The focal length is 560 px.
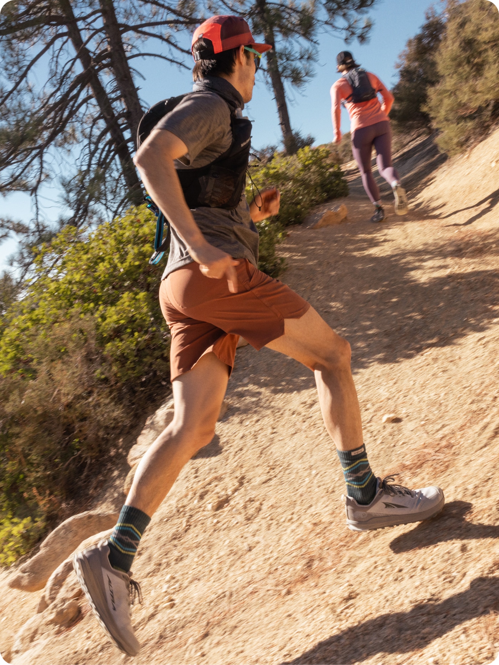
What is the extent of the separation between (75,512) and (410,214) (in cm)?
546

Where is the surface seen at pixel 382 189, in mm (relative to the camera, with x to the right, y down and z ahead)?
(2677, -2874, 11180)

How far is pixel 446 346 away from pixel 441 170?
19.1 ft

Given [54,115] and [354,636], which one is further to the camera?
[54,115]

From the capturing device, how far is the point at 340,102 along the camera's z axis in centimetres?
631

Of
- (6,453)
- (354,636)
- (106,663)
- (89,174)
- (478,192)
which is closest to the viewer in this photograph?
(354,636)

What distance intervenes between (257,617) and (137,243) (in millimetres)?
3812

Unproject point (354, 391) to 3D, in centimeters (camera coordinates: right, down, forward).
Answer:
(41, 23, 216)

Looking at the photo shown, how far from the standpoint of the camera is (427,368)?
12.1 ft

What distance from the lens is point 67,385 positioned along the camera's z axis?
431 centimetres

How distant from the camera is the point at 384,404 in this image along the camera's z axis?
139 inches

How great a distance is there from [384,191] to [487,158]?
12.0 ft

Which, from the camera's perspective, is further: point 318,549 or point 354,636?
point 318,549

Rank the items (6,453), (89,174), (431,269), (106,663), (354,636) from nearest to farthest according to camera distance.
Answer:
1. (354,636)
2. (106,663)
3. (6,453)
4. (431,269)
5. (89,174)

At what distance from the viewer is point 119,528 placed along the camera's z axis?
184cm

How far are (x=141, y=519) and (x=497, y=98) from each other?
7921 mm

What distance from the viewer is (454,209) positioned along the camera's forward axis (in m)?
6.79

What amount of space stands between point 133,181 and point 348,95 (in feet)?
11.0

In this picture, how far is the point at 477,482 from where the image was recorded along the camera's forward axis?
2314 mm

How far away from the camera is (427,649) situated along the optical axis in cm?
156

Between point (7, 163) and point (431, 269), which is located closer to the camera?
point (431, 269)

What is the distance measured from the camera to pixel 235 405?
4.24 metres

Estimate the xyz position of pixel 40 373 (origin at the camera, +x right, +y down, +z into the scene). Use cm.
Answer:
(-167, 32, 445)
